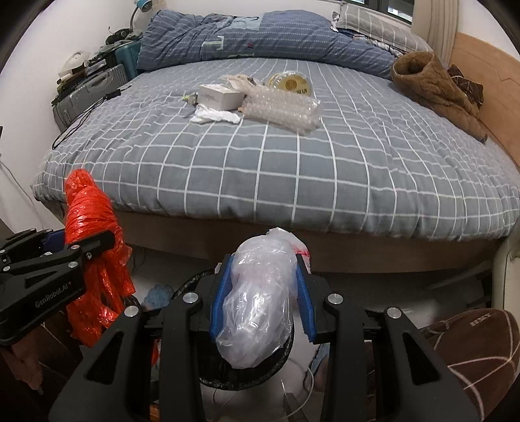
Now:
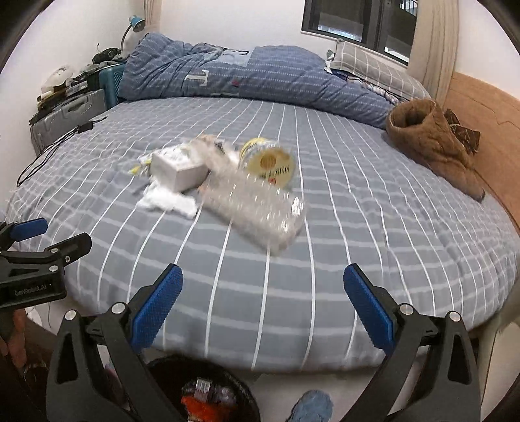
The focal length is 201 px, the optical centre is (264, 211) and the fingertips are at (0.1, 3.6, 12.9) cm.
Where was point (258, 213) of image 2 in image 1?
[288, 112]
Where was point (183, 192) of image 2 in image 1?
[227, 110]
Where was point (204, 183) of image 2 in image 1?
[243, 104]
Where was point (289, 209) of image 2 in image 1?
[309, 105]
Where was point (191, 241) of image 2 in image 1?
[239, 133]
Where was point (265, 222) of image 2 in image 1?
[293, 117]
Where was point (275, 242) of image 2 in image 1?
[302, 128]
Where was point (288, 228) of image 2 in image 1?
[310, 120]
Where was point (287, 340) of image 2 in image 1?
[318, 188]
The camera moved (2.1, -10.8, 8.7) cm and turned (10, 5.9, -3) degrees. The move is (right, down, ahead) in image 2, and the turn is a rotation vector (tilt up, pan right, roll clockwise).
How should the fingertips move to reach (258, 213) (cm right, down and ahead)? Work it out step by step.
Same point in image 1: (288, 112)
Lens distortion: too large to triangulate
Depth ≈ 22.4 cm
Right of the camera = (x − centre x) × depth / focal length = (258 − 264) × 22.4 / 201 = -0.7 cm
Down from the camera = (y − centre y) × depth / focal length = (213 − 211) × 22.4 / 201 = 0.2 cm
From the fingertips = (right, down, depth) − fingertips = (-0.7, 0.2, 22.4) − (0.1, 3.6, 12.9) = (-0.8, -3.4, 9.5) cm
Would the fingertips close on that exact spot? no
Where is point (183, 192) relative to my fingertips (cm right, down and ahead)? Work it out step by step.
Same point in image 1: (227, 110)
Lens distortion: too large to triangulate
Depth ≈ 29.1 cm
Right of the camera ≈ -12.5 cm
Down from the camera ≈ -2.9 cm
From the fingertips = (right, down, depth) − fingertips = (-12.5, -2.9, 29.1) − (0.1, 3.6, 12.9) = (-12.6, -6.5, 16.2) cm
Would the fingertips close on that exact spot? no
